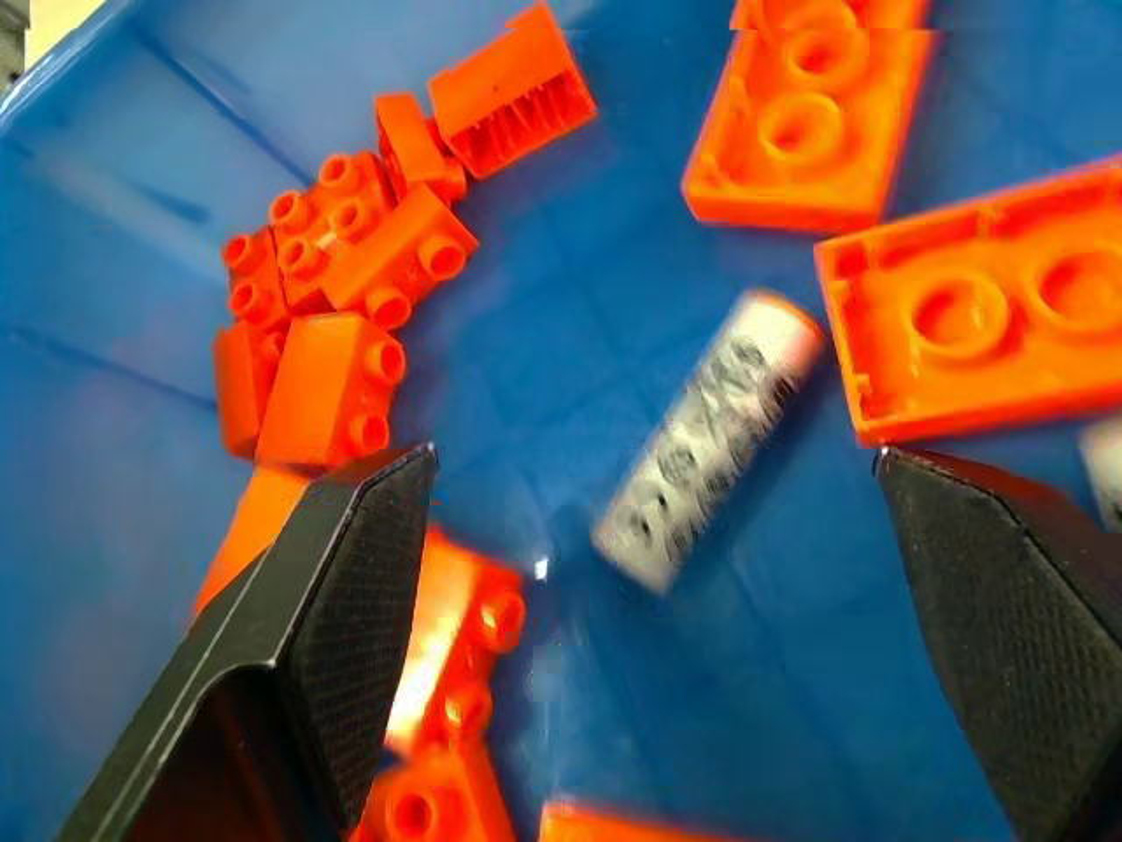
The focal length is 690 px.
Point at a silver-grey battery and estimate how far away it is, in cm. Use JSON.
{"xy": [765, 349], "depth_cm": 10.9}
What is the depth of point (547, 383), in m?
0.137
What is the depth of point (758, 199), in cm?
11.8
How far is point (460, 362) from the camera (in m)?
0.148
